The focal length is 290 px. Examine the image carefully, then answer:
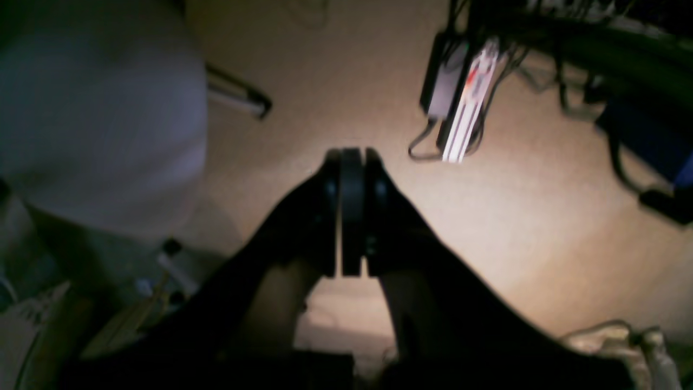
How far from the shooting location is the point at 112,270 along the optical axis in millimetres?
1373

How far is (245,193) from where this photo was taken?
1.168 m

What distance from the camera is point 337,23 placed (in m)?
0.817

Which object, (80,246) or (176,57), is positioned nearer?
(176,57)

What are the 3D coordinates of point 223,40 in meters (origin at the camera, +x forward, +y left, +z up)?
(0.880, 0.388, 0.473)

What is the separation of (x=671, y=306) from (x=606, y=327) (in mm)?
259

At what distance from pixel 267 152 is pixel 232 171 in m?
0.180

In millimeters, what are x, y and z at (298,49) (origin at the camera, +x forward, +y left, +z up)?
(869, 159, 440)

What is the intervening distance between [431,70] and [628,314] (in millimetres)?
1407

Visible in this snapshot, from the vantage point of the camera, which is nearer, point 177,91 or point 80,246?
point 177,91

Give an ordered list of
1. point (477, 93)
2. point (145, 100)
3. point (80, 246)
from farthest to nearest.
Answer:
1. point (80, 246)
2. point (477, 93)
3. point (145, 100)

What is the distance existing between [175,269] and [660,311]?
210.6 centimetres

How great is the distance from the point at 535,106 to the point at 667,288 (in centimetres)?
103.6

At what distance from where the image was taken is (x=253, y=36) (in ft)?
2.835

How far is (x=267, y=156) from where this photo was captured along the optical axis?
106.9cm

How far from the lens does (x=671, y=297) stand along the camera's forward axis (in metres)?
1.189

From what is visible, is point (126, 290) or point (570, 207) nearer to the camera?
point (570, 207)

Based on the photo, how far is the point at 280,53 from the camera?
34.70 inches

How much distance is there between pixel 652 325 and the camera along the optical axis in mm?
1291

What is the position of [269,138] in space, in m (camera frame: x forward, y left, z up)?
(1.031, 0.289, 0.209)

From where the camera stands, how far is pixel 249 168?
1.109 m

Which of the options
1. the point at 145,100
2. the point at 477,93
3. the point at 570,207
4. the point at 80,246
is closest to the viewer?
the point at 145,100

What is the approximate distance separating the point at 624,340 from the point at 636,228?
1.963ft
